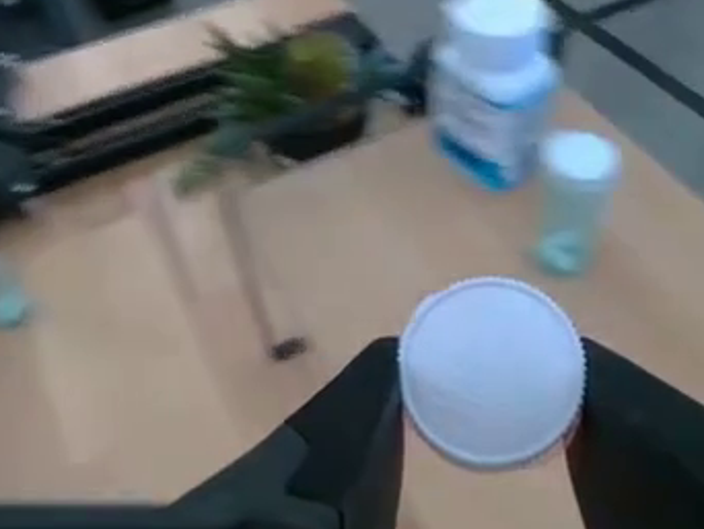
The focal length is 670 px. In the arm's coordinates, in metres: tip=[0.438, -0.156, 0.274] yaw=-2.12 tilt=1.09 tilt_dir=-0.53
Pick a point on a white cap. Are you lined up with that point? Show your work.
White cap: at (490, 355)
Spot straight below the gripper: (478, 372)
Offset right in the image ~ 0.001 m
Offset up in the image ~ -0.008 m, after correcting for the viewing angle (in raw pixels, the point is above the landing spot)
Image right, in the arm's axes = (cos(yaw), sin(yaw)) = (cos(-2.12), sin(-2.12)) = (-0.522, -0.853)
Image up, in the arm's axes = (-sin(yaw), cos(yaw)) = (0.853, -0.522)
Move = offset right * image right + offset up * image up = 0.001 * (-0.522, -0.853) + (-0.008) * (0.853, -0.522) = (-0.007, 0.003) m
Target = tip + move = (0.438, -0.156) + (-0.007, 0.003) = (0.431, -0.153) m
Distance to move = sqrt((-0.007)**2 + 0.003**2) = 0.008 m
Lined up (within 0.02 m)? 0.008 < 0.02, so yes
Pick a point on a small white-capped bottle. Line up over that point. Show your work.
Small white-capped bottle: at (495, 68)
Spot straight below the gripper: (478, 372)
Offset right in the image ~ 0.019 m
Offset up in the image ~ 0.187 m
Image right, in the arm's axes = (cos(yaw), sin(yaw)) = (cos(-2.12), sin(-2.12)) = (-0.522, -0.853)
Image up, in the arm's axes = (-sin(yaw), cos(yaw)) = (0.853, -0.522)
Move = offset right * image right + offset up * image up = 0.019 * (-0.522, -0.853) + 0.187 * (0.853, -0.522) = (0.150, -0.114) m
Target = tip + move = (0.438, -0.156) + (0.150, -0.114) = (0.588, -0.270) m
Distance to move = sqrt(0.150**2 + (-0.114)**2) = 0.188 m
Lined up already (within 0.02 m)? 0.188 >= 0.02, so no
